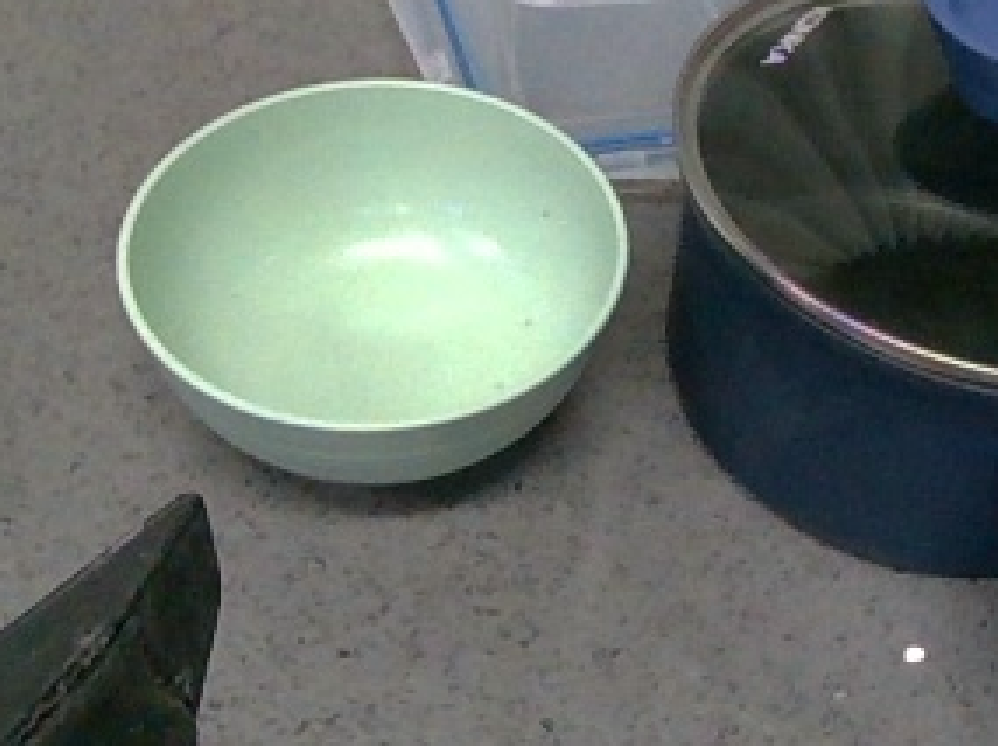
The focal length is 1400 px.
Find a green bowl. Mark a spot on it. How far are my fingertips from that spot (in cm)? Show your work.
Where the fingertips would meet: pixel (763, 530), depth: about 10.0 cm
Green bowl: pixel (365, 271), depth: about 42.5 cm
Forward = object depth - fingertip depth = 42.5 - 10.0 = 32.5 cm
Right of the fingertips: about -9.5 cm
Down from the fingertips: about -0.6 cm
Distance = sqrt(forward^2 + right^2 + down^2) = sqrt(32.5^2 + (-9.5)^2 + (-0.6)^2) = 33.9 cm
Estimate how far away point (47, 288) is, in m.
0.422
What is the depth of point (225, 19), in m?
0.540
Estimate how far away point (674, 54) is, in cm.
46.6
